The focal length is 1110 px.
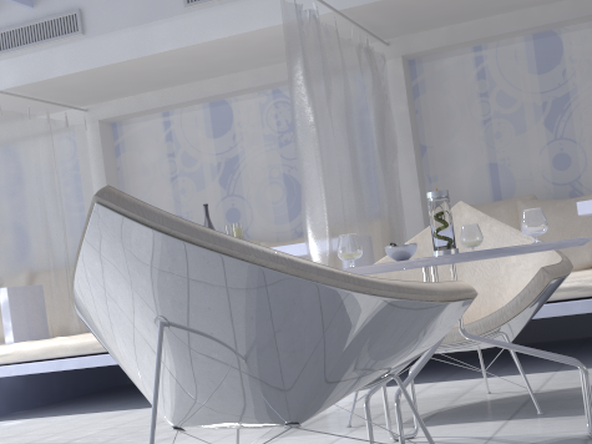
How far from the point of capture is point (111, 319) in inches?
95.6

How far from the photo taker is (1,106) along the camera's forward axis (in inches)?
293

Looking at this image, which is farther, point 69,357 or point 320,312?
point 69,357

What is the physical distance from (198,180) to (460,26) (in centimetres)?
206

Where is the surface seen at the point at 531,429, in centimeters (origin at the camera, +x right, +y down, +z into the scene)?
(69, 61, 330)

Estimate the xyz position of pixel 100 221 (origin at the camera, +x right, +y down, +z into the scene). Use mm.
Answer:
(-400, -2, 2238)

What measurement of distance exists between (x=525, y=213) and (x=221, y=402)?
1.01 metres

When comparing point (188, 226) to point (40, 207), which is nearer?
point (188, 226)

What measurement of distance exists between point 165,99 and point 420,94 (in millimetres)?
1742

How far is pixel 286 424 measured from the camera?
235 centimetres

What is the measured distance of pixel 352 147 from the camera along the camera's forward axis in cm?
589

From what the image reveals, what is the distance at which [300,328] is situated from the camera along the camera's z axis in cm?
223

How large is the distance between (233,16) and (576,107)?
7.19ft

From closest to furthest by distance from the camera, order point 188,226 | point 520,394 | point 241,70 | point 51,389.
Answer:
point 188,226 < point 520,394 < point 51,389 < point 241,70

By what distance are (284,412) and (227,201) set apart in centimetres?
544

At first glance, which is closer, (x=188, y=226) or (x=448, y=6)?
(x=188, y=226)

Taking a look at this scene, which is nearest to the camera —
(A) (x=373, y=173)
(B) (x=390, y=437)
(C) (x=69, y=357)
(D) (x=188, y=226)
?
(D) (x=188, y=226)

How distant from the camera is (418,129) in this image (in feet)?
23.9

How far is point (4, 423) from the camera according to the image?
5.69 metres

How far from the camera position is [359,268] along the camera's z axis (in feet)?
9.07

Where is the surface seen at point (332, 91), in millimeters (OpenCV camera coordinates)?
(175, -645, 5589)

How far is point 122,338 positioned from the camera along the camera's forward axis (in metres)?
2.45

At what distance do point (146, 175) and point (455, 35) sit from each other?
2378 mm
